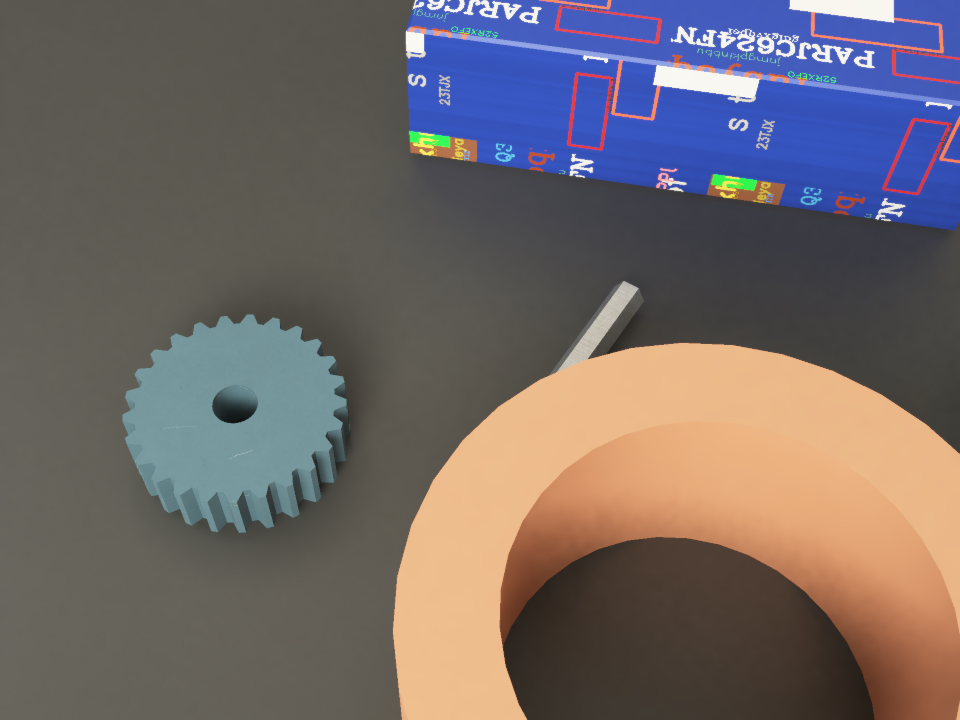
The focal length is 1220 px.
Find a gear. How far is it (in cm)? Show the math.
Location: (247, 452)
Endpoints: (137, 466), (343, 378)
Apparent span = sqrt((343 - 137)**2 + (466 - 378)**2) = 224 px
True span ~ 4.7 cm
Depth = focal length * true span / apparent span = 1220 * 4.7 / 224 = 25.6 cm
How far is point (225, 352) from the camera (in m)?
0.270
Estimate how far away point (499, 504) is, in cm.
21.2
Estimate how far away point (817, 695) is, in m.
0.243
